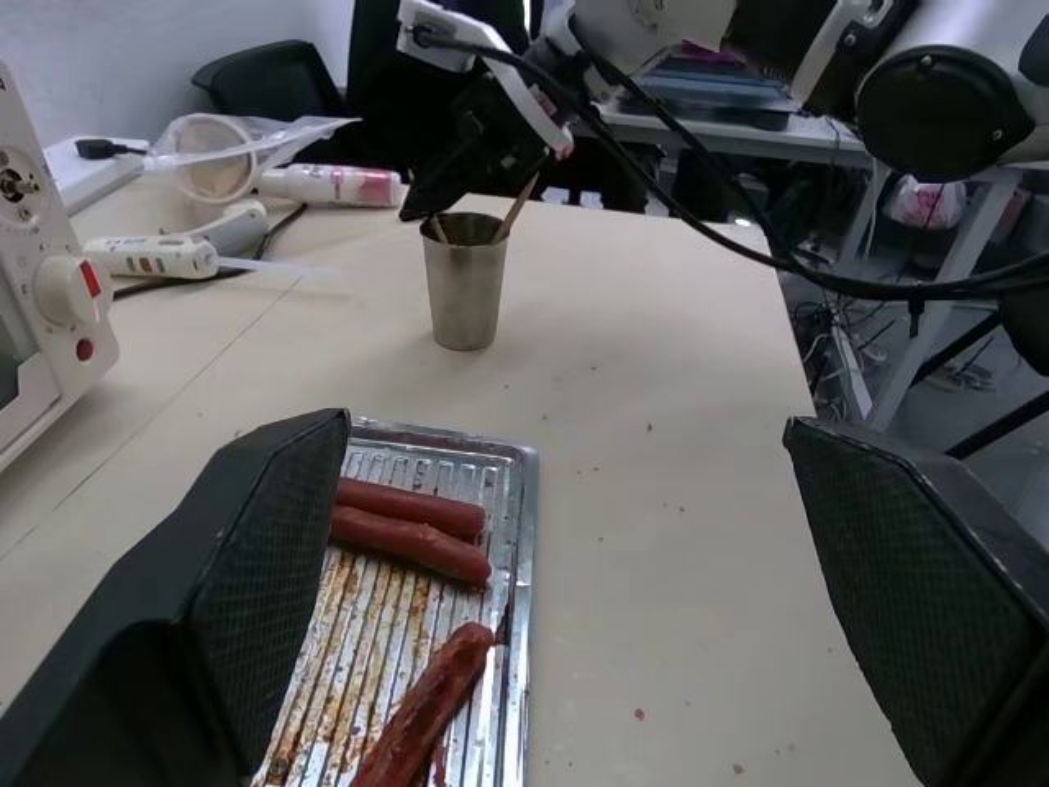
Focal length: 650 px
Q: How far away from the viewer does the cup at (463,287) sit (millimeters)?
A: That's 425 mm.
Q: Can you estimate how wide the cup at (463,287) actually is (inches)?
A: Around 2.0 in, I'd say.
